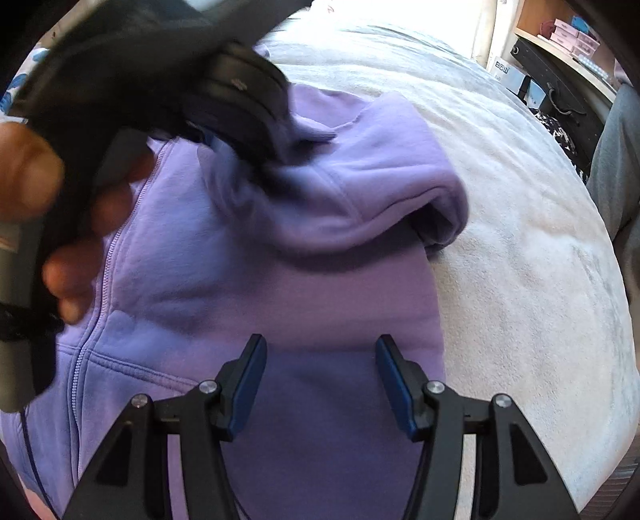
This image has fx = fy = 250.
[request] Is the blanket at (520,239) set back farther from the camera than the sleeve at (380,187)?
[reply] Yep.
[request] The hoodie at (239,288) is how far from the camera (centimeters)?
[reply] Approx. 12.3 centimetres.
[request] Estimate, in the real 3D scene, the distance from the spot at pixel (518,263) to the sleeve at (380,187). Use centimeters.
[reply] Approx. 13.0 centimetres.
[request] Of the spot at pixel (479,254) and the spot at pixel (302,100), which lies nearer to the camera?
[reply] The spot at pixel (479,254).
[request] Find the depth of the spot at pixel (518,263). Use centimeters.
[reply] Approx. 13.9 centimetres.
